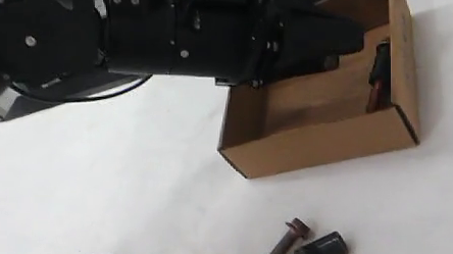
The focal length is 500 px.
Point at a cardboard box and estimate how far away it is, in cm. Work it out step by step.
Location: (307, 130)
Edges: (228, 95), (413, 58)
Apparent size = √((413 - 228)² + (95 - 58)²) = 189 px
Physical size ≈ 16.1 cm
Depth = focal length · physical size / apparent size = 500 · 16.1 / 189 = 42.6 cm
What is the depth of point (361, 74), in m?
0.456
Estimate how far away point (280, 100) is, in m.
0.499
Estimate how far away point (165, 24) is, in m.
0.338
